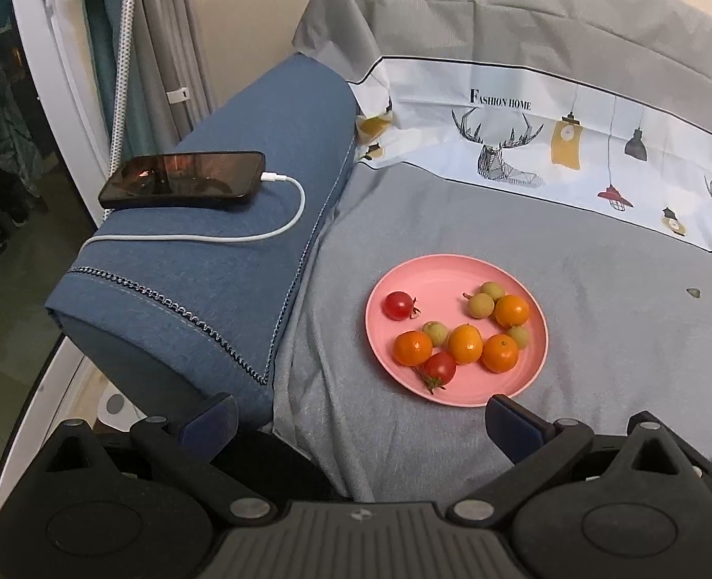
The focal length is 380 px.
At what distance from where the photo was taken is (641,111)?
1.809 ft

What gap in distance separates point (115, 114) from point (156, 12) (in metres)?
0.227

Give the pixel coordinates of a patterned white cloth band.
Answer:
[579, 141]

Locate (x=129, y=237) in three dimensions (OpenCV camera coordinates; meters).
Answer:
(-0.185, -0.044, 0.272)

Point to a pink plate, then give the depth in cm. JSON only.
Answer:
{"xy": [440, 275], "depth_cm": 44.6}

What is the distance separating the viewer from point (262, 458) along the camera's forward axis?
0.998 feet

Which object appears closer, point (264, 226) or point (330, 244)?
point (264, 226)

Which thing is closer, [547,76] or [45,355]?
[547,76]

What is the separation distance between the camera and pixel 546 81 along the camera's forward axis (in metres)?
0.577

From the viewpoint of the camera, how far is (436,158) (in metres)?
0.638

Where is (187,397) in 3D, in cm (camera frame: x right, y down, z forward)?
(-12.9, 8.1, 26.4)

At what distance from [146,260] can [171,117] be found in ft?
2.161

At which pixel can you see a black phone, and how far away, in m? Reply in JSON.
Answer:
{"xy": [182, 179], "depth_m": 0.315}

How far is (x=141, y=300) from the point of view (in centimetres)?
24.1

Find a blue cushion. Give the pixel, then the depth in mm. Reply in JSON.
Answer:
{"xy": [231, 248], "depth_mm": 298}

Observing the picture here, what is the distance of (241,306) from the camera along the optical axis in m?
0.295

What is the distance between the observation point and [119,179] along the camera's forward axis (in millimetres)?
315

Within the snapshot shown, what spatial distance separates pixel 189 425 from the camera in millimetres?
99

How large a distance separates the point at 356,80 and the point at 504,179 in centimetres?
31.3

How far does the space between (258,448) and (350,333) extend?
0.150 meters

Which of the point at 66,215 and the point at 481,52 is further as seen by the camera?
the point at 66,215
